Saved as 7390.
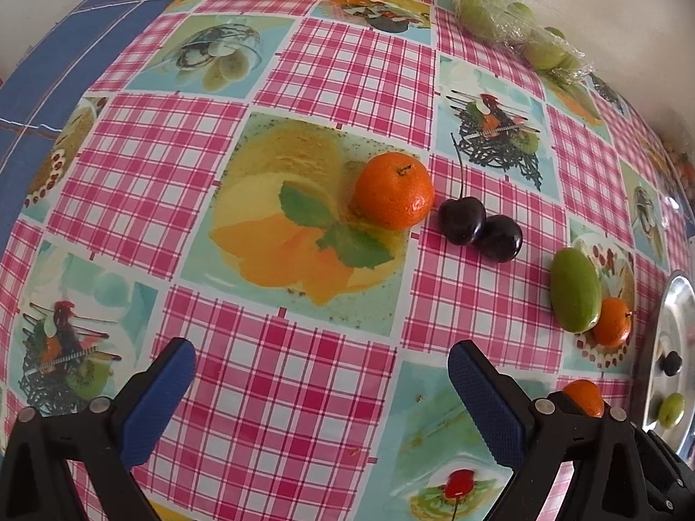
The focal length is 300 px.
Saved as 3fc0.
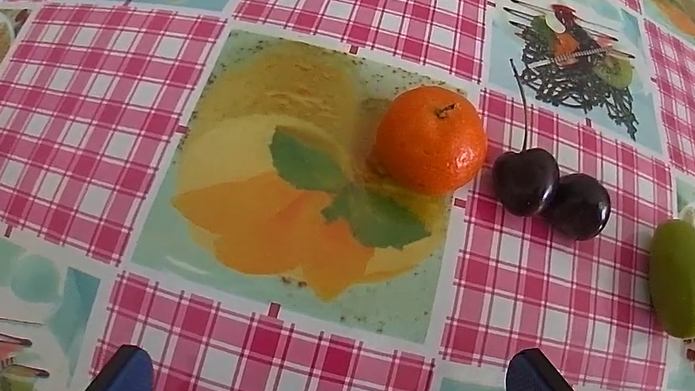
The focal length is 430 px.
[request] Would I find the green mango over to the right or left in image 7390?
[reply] right
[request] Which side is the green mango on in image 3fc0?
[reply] right
